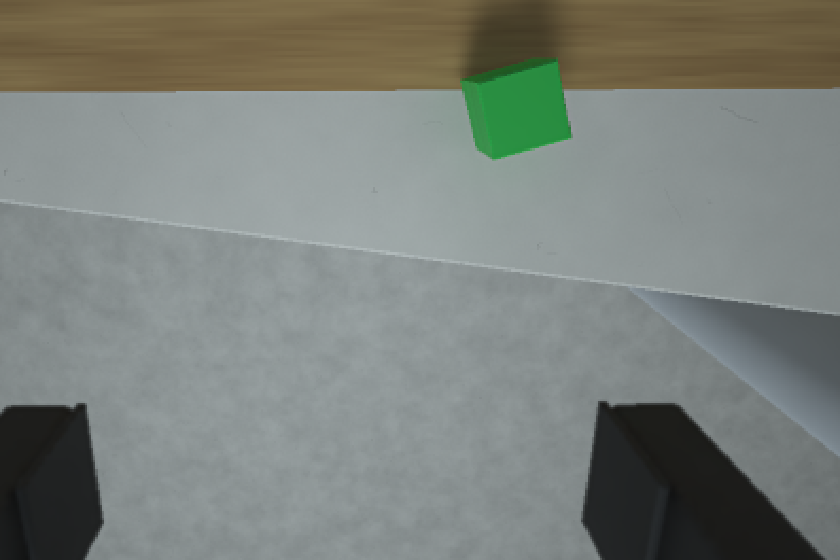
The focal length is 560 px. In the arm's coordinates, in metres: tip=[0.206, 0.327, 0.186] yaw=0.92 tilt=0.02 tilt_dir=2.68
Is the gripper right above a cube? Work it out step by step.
Cube: pixel (516, 109)
Spot straight below the gripper: (342, 205)
Offset right in the image ≈ 0.065 m
Offset up in the image ≈ 0.046 m
Image right, in the arm's axes = (cos(yaw), sin(yaw)) = (cos(0.92), sin(0.92)) = (0.606, 0.796)
Image up, in the arm's axes = (-sin(yaw), cos(yaw)) = (-0.796, 0.606)
Move = offset right * image right + offset up * image up = 0.065 * (0.606, 0.796) + 0.046 * (-0.796, 0.606) = (0.003, 0.080) m
Goal = tip + move = (0.206, 0.327) + (0.003, 0.080) = (0.209, 0.407) m
Distance to move = sqrt(0.003^2 + 0.080^2) = 0.080 m
Lined up (within 0.02 m)? 0.080 >= 0.02, so no
